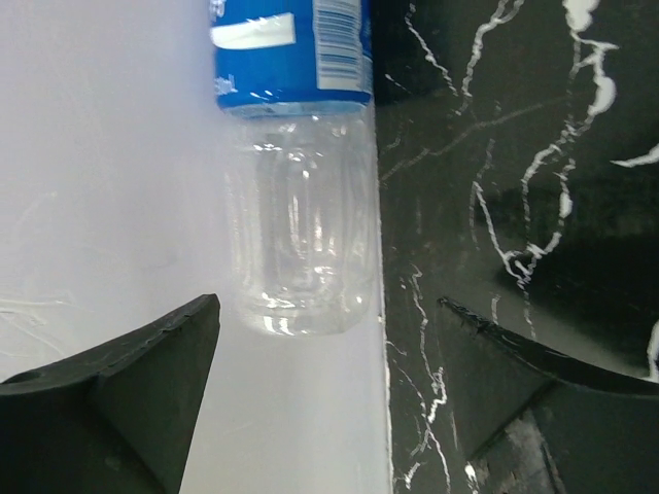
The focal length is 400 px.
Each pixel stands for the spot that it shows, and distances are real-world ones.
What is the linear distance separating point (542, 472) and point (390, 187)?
132 millimetres

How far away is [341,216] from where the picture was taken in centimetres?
20.1

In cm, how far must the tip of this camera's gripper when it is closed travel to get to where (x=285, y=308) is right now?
7.7

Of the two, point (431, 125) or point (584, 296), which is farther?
point (431, 125)

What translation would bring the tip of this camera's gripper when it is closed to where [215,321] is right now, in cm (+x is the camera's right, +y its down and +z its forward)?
(-3.9, 0.6, -0.6)

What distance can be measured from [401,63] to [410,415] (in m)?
0.176

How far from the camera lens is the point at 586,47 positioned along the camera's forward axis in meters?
0.111

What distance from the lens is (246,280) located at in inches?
8.14

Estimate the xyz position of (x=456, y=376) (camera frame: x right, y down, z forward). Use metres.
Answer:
(0.038, 0.038, 0.122)

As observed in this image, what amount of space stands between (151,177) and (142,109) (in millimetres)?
27

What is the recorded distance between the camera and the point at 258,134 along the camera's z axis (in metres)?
0.190

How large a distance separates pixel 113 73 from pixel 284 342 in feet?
0.501

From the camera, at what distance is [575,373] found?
77 mm

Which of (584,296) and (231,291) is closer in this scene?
(584,296)

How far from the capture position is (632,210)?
11.3 cm

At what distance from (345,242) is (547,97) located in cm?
11.1

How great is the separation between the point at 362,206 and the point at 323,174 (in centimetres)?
2.5

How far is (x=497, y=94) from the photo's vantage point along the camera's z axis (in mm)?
135

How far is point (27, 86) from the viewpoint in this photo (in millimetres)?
139

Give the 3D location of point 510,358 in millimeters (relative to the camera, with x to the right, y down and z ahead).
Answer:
(39, 23, 87)

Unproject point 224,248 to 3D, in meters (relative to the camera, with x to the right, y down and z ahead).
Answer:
(-0.052, -0.001, 0.197)

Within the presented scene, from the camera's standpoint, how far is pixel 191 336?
0.385 feet

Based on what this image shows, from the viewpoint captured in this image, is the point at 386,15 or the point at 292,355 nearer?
the point at 386,15

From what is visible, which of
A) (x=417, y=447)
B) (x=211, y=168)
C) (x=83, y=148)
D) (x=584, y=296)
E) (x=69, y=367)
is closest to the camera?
(x=69, y=367)

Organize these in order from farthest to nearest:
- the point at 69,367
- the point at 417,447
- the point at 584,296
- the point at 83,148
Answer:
the point at 417,447
the point at 83,148
the point at 584,296
the point at 69,367

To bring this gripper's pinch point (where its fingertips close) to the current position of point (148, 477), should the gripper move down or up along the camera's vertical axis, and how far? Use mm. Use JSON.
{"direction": "down", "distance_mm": 33}

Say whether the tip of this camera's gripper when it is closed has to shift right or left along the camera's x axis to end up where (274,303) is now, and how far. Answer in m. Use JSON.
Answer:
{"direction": "left", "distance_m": 0.029}
